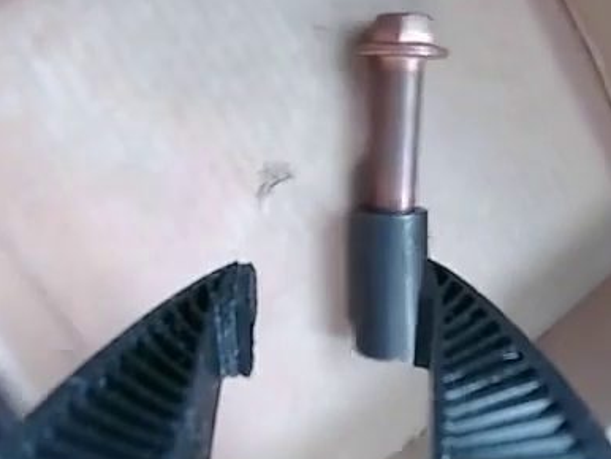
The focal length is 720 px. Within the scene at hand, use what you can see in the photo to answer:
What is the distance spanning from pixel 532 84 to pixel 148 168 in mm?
104

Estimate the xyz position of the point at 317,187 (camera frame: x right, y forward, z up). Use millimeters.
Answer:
(3, 178, 10)

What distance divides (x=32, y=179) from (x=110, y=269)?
26 millimetres

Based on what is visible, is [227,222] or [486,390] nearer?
[486,390]

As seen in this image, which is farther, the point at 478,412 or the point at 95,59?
the point at 95,59

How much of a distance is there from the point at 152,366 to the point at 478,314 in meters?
0.049

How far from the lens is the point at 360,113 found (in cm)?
17.8

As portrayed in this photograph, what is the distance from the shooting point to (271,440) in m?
0.185

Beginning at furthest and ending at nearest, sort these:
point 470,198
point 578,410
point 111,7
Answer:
1. point 470,198
2. point 111,7
3. point 578,410

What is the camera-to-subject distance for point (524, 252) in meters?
0.201

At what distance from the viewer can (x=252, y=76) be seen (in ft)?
0.550

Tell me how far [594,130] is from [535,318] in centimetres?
5.5

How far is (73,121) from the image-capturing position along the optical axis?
15.6 centimetres

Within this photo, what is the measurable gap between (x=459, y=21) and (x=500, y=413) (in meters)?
0.119

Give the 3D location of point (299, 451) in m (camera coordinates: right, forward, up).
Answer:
(-0.001, 0.188, -0.056)

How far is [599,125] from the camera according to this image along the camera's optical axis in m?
0.202

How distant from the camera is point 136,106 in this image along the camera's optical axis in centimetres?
16.0

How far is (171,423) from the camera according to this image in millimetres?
95

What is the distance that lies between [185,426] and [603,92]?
0.515 ft

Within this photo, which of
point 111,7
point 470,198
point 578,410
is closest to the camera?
point 578,410

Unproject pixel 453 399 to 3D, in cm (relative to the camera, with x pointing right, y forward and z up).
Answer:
(1.9, 9.5, -2.2)

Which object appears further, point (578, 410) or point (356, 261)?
point (356, 261)

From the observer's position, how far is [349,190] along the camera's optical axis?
181mm
